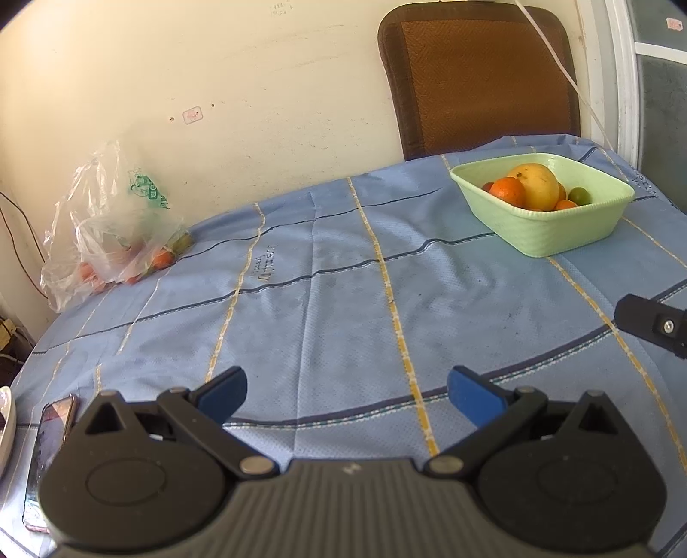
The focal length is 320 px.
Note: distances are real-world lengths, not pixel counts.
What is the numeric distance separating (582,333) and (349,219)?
1.031ft

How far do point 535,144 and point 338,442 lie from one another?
57.2 cm

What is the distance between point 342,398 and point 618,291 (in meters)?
0.243

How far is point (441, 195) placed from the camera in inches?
16.33

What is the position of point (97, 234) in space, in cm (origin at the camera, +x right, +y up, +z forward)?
(-40.5, 9.7, 38.4)

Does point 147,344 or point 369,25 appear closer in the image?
point 147,344

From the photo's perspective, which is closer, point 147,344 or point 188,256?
point 147,344

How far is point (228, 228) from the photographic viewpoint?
0.522 metres

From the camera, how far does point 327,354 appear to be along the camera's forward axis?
0.766 feet

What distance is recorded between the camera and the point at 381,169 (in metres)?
0.500

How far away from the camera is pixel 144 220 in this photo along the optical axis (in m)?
0.458

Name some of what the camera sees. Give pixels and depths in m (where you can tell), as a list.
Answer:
- blue striped tablecloth (344,292): 0.290 m
- crinkly clear plastic fruit bag (114,232)
- pale-green plastic basket (558,234): 0.234 m

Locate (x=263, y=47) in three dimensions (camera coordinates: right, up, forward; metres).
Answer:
(-0.136, 0.385, 0.373)

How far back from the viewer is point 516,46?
363 mm

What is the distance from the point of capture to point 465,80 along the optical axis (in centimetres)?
40.9

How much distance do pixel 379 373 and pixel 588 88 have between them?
0.702m

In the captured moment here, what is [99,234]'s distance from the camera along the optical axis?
389 millimetres

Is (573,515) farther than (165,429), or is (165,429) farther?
(165,429)
